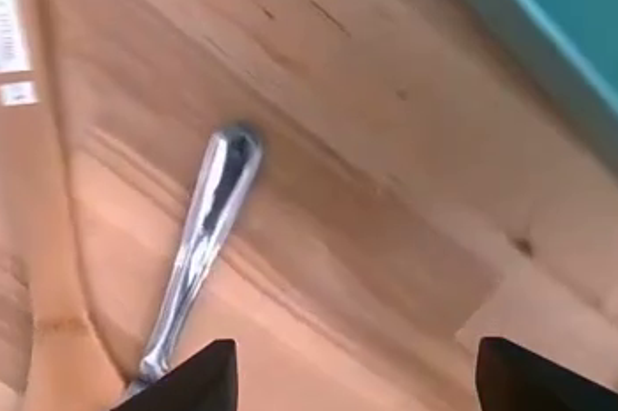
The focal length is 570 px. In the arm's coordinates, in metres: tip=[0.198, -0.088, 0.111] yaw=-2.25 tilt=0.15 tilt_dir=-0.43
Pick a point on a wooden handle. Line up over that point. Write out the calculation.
Wooden handle: at (76, 385)
Where the gripper would land: (349, 239)
Error right in the picture: about -0.118 m
Error up in the picture: about -0.066 m
Picture right, in the arm's axes = (cos(yaw), sin(yaw)) = (cos(-2.25), sin(-2.25)) = (-0.628, -0.778)
Picture up, in the arm's axes = (-sin(yaw), cos(yaw)) = (0.778, -0.628)
Move = error right * picture right + error up * picture up = -0.118 * (-0.628, -0.778) + (-0.066) * (0.778, -0.628) = (0.023, 0.133) m
Goal = tip + move = (0.198, -0.088) + (0.023, 0.133) = (0.221, 0.045) m
Distance to move = sqrt(0.023^2 + 0.133^2) = 0.135 m
Lined up to begin with (within 0.02 m)? 0.135 >= 0.02, so no
